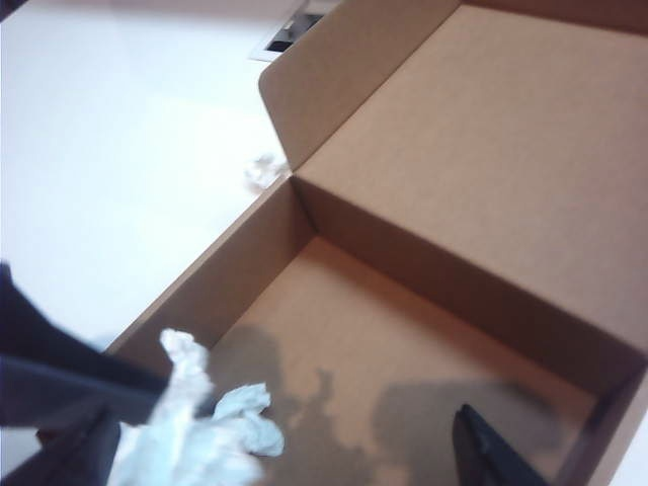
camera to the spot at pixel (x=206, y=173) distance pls about 38.2 centimetres
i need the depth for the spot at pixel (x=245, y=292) about 29.1 centimetres
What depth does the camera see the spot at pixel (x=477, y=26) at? about 30.6 centimetres
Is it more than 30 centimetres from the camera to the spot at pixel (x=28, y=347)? no
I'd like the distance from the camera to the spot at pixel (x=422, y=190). about 24.2 centimetres
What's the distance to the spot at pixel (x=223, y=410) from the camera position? about 23.9 centimetres
